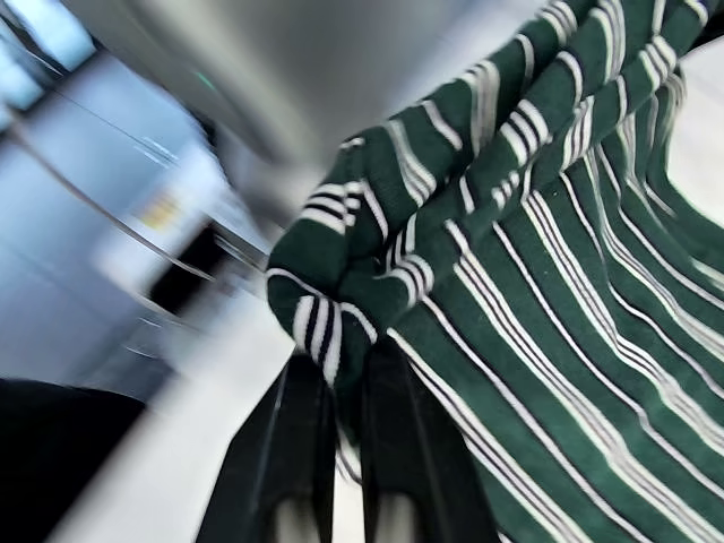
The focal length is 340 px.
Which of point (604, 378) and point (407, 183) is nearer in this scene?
point (407, 183)

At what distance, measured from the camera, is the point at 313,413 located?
0.064 m

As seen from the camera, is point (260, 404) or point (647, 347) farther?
point (647, 347)

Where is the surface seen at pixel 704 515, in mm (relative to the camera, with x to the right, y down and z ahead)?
(174, 111, 167)

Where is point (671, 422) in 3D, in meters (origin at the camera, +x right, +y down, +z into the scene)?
(0.163, 0.066, 0.178)

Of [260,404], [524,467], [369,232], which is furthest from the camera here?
[524,467]

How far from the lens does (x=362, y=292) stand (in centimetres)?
8.2

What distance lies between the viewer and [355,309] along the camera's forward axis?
0.078 m

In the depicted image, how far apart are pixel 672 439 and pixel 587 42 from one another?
0.193m

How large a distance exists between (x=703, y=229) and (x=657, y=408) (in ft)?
0.372

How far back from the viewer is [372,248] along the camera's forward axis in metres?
0.093

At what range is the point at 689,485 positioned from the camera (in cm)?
17.1

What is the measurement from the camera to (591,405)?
168 mm

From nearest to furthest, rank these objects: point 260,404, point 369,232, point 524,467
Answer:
point 260,404 < point 369,232 < point 524,467

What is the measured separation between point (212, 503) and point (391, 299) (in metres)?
0.054

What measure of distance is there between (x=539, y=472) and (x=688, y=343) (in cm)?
11.7

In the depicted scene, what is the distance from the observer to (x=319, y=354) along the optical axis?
7.1 centimetres

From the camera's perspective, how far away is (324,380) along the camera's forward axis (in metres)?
0.068

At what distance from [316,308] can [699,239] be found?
24.8cm

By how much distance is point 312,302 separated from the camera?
2.91 inches

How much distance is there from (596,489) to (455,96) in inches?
7.37

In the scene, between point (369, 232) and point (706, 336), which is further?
point (706, 336)

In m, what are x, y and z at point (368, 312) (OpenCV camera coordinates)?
(0.002, 0.004, 0.078)
